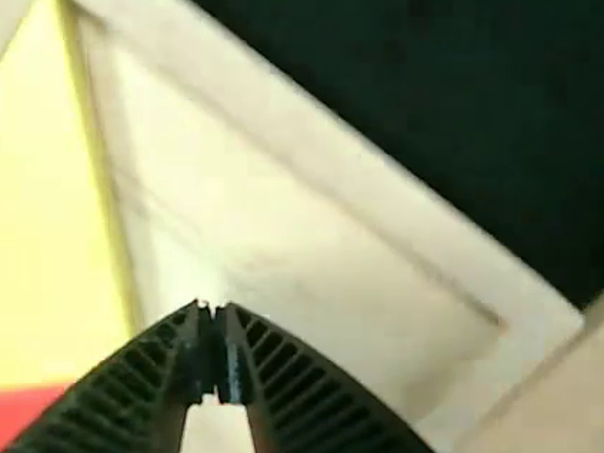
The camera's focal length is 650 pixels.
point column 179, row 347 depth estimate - 0.11 m
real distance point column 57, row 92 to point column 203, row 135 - 0.03 m
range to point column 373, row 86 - 0.12 m
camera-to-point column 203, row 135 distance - 0.12 m
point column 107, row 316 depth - 0.13 m
